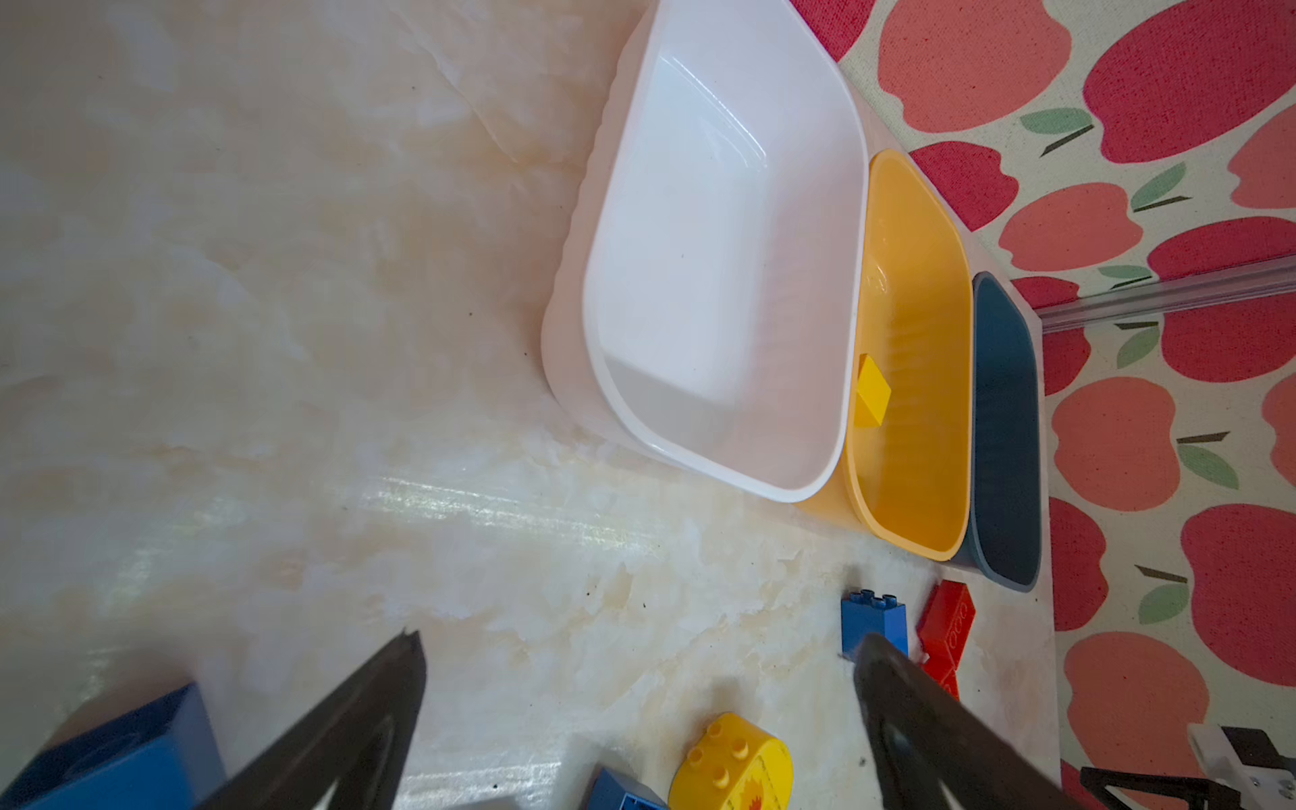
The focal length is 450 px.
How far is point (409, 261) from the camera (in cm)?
18.2
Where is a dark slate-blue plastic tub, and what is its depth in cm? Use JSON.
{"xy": [1001, 541], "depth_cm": 43.1}
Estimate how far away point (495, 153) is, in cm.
20.8
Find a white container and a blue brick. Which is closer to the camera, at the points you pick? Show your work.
White container: pixel (699, 316), depth ≈ 27.3 cm
Blue brick: pixel (871, 614), depth ≈ 31.7 cm
Depths: 27.3 < 31.7
Closer: white container
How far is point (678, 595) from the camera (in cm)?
24.7
